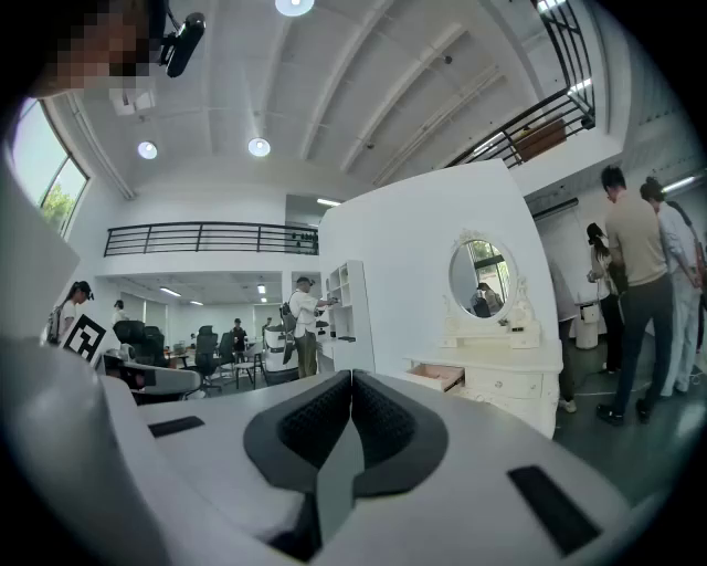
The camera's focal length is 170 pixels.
What's the z-distance of the surface at (387, 150) from the camera?
a) 4.8 meters b) 0.8 meters c) 2.7 meters d) 1.5 meters
a
What's the straight distance from the surface at (391, 224) over to the surface at (405, 317)?
a) 1.1 meters b) 2.3 meters c) 0.5 meters
a
Which is closest to the camera between the surface at (387, 310) and the surface at (211, 194)?
a) the surface at (387, 310) b) the surface at (211, 194)
a
farther from camera: the surface at (289, 336) or the surface at (405, 317)?
a) the surface at (405, 317) b) the surface at (289, 336)
b
The surface at (336, 229) nearer to the lens than the surface at (391, 224)?
a) Yes b) No
b
how far away is the surface at (289, 336) from the surface at (211, 194)
a) 4.6 meters b) 3.0 meters
a
